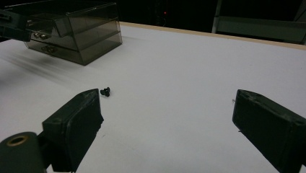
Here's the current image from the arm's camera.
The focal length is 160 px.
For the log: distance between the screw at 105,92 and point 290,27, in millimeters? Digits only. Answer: 1469
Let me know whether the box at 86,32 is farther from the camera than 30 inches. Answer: No
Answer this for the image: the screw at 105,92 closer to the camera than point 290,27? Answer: Yes
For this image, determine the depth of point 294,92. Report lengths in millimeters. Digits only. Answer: 237
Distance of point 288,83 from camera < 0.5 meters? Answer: Yes
